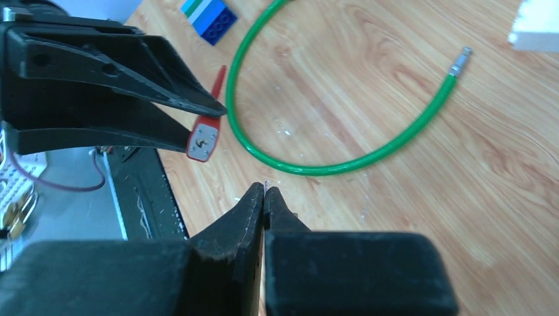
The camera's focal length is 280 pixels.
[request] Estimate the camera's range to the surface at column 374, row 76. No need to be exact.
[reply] 334 mm
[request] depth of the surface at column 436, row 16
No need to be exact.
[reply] 313 mm
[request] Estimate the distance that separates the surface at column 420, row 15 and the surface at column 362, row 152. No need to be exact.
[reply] 172 mm
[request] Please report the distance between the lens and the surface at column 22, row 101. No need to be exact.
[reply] 165 mm
